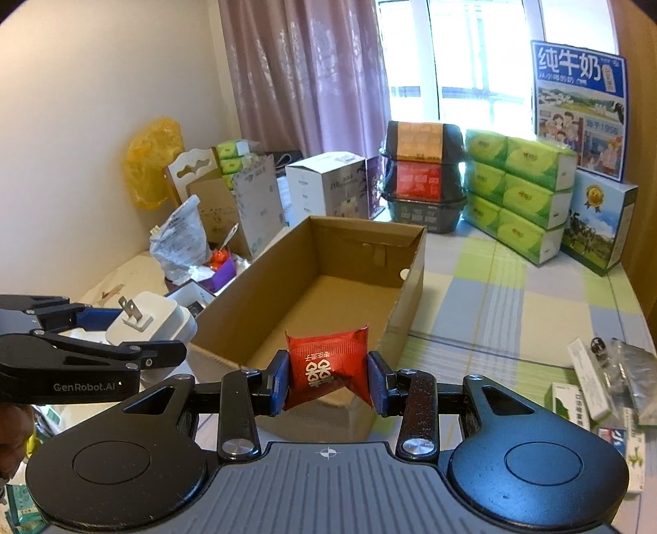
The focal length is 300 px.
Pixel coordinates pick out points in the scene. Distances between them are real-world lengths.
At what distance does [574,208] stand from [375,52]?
1.246 m

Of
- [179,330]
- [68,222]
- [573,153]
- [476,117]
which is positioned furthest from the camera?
[476,117]

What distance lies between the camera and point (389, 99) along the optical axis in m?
1.322

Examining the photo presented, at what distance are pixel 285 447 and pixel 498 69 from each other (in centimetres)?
185.9

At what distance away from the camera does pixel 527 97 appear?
1153mm

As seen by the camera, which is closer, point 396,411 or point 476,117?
point 396,411

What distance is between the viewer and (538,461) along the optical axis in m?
0.044

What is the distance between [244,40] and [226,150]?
2.818ft

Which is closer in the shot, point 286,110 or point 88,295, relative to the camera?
point 88,295

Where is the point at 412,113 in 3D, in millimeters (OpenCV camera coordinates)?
(488, -984, 1532)

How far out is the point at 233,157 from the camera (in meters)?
1.401

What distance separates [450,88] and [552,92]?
1.178 m

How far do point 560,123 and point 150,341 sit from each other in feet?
2.515

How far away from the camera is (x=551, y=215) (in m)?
0.472

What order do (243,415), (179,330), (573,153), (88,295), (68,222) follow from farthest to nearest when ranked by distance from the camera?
(88,295), (68,222), (573,153), (179,330), (243,415)

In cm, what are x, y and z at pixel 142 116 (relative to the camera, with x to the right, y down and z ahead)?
(-103.3, -93.8, 129.5)

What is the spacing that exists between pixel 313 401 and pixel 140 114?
1797 mm

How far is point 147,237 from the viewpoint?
1553mm

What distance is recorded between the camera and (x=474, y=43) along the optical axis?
1124 millimetres

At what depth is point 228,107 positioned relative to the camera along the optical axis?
1807 millimetres

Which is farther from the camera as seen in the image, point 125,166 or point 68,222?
point 125,166

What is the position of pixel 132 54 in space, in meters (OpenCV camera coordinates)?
(-1.069, -1.259, 1.067)

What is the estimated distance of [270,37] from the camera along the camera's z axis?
135.2 cm
